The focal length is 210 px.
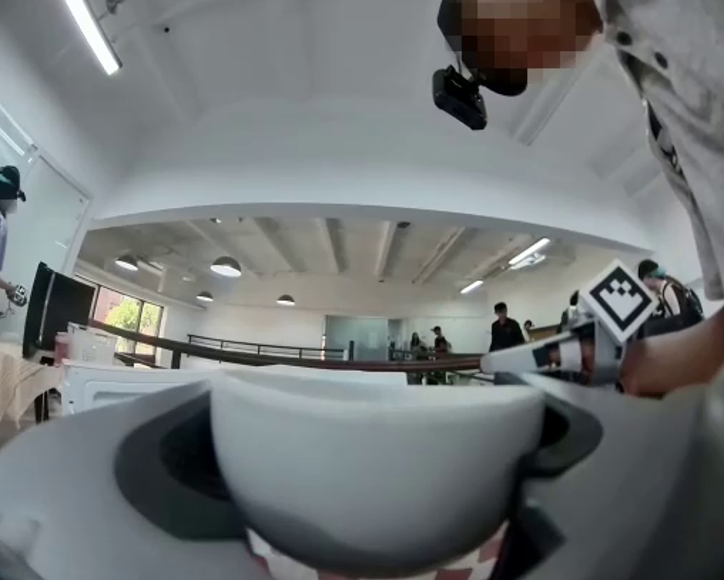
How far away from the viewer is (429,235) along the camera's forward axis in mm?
4702

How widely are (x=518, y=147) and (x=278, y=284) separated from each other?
628.6 cm

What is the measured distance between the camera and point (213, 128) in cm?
179.7

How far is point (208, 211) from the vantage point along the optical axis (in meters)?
1.639

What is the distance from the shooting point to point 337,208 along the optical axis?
5.286 feet

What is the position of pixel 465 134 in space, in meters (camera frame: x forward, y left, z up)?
(1.805, -1.095, 1.638)

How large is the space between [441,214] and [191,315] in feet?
24.246

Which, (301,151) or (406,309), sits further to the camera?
(406,309)

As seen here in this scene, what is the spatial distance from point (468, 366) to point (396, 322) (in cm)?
470.2

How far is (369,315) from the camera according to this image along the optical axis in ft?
19.871

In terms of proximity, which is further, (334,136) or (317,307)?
(317,307)

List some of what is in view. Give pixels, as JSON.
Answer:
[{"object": "bowl", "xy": [375, 463]}]

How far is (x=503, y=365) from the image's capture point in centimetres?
18.8

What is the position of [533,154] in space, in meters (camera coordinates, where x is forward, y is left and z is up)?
(1.811, -2.018, 1.560)

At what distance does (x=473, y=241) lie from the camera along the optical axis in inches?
177.63

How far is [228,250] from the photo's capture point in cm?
494.6

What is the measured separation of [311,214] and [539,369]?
1784mm
